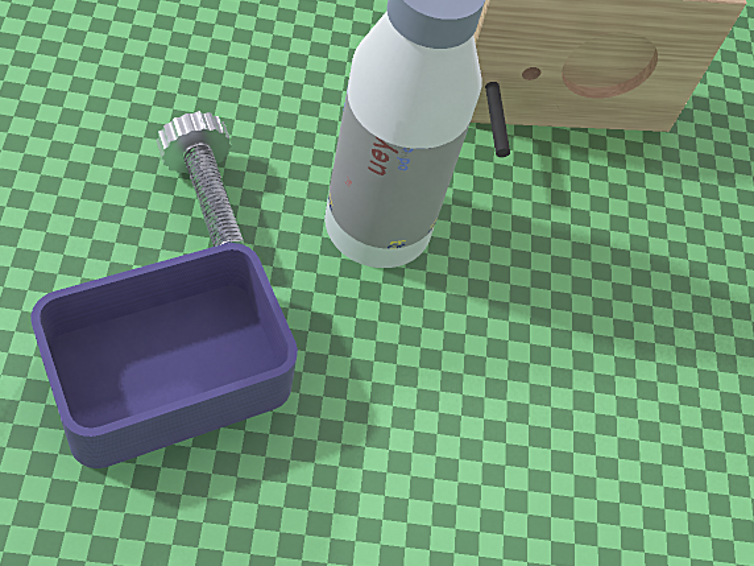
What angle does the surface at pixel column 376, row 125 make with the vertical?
0 deg
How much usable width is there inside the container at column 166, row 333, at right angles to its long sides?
5.1cm
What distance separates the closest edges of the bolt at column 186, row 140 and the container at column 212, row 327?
0.6cm
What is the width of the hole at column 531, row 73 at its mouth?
0.8cm
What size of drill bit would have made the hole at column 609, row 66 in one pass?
4.2cm
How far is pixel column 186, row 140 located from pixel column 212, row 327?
7.7cm
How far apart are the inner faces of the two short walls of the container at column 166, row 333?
7.6cm
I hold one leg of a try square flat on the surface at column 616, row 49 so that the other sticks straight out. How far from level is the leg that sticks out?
0 deg
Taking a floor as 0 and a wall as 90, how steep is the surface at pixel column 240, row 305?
0 deg
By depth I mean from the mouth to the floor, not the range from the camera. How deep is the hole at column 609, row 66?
0.6cm
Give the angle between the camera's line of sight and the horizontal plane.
58 deg
